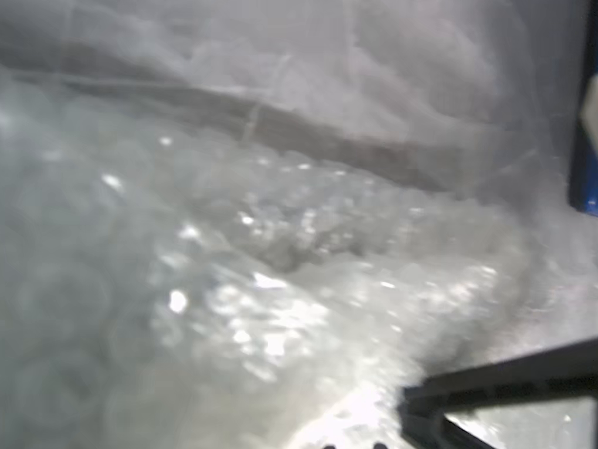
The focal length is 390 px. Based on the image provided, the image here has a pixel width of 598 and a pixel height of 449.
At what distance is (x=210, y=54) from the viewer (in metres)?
0.105

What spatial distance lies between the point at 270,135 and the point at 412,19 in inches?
2.64

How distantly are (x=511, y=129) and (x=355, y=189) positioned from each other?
0.089 metres

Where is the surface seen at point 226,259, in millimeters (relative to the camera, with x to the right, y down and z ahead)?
(-18, 9, 107)

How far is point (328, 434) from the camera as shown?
12.1 cm

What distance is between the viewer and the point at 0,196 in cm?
8.9

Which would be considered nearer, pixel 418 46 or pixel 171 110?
pixel 171 110

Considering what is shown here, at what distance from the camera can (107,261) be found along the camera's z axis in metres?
0.097

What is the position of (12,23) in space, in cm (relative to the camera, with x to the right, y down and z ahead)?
(-5.4, -3.6, 8.9)

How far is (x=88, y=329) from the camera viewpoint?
0.096 meters

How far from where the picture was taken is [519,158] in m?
0.166

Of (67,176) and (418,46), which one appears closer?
(67,176)

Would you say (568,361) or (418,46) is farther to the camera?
(418,46)

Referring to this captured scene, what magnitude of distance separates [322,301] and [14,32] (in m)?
0.088

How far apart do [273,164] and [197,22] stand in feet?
0.119

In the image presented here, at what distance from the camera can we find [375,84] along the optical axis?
127 mm

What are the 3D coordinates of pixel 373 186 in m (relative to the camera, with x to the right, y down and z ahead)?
(0.025, -0.012, 0.127)

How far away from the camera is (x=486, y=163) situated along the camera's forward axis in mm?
154

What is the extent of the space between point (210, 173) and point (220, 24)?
0.115 ft

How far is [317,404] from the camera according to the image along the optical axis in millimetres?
119
